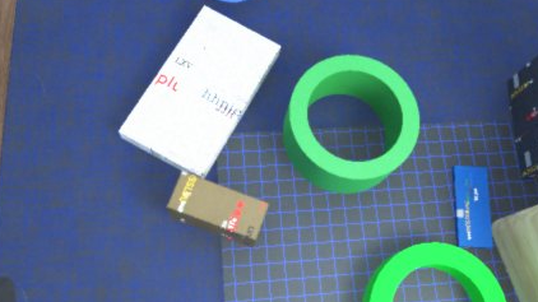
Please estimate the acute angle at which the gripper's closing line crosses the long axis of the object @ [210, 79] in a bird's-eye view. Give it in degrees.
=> Approximately 61°
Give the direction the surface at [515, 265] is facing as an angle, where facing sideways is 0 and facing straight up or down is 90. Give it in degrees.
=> Approximately 0°
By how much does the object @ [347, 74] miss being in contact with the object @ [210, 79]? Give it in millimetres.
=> Approximately 32 mm
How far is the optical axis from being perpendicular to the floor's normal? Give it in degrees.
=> Approximately 72°
